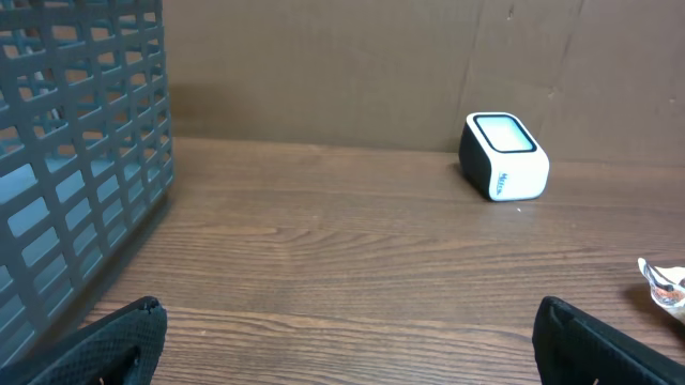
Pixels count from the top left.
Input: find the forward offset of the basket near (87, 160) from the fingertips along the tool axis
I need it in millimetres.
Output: approximately 161 mm
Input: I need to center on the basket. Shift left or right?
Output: left
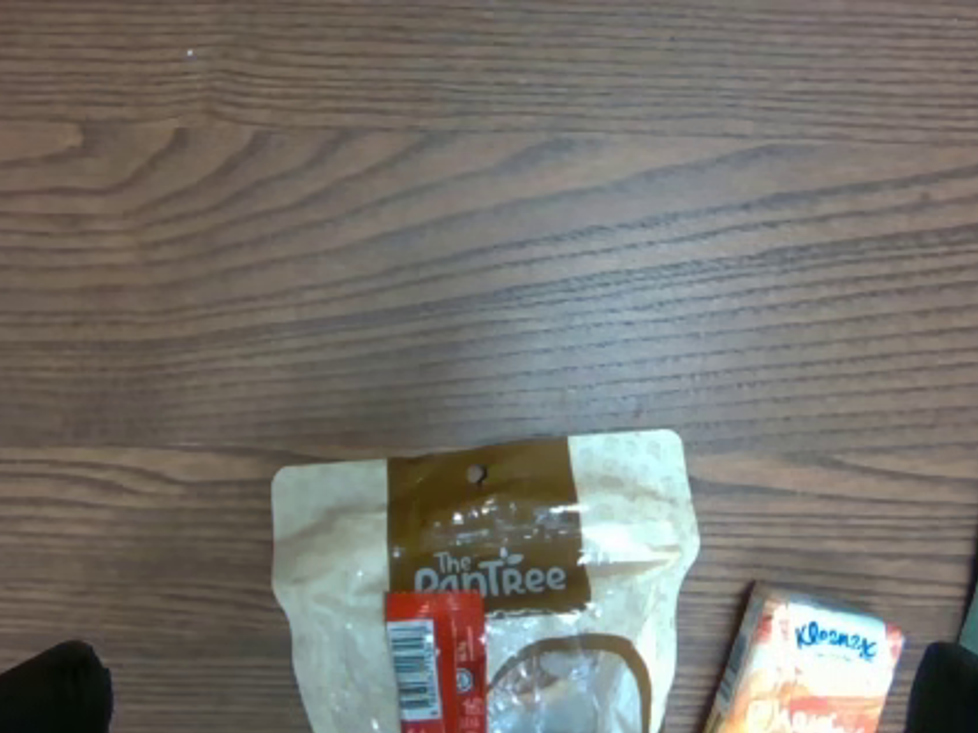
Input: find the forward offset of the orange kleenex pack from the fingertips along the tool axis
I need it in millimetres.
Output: approximately 130 mm
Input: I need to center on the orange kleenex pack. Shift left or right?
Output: right
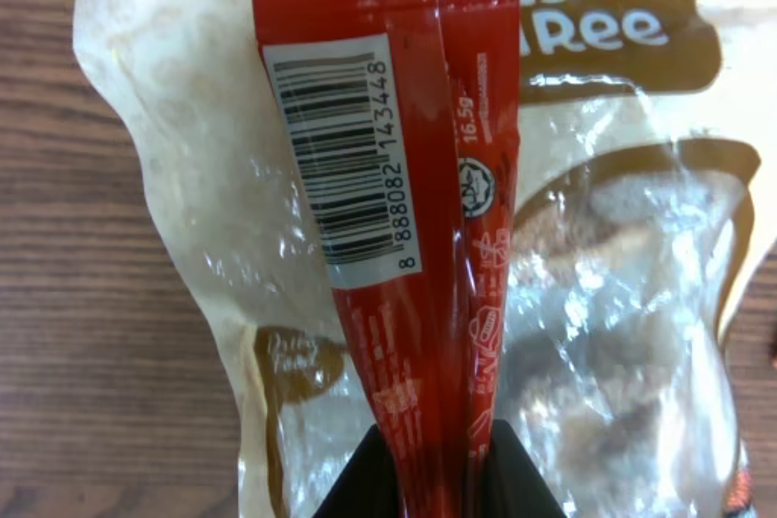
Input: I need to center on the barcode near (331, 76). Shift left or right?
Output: left
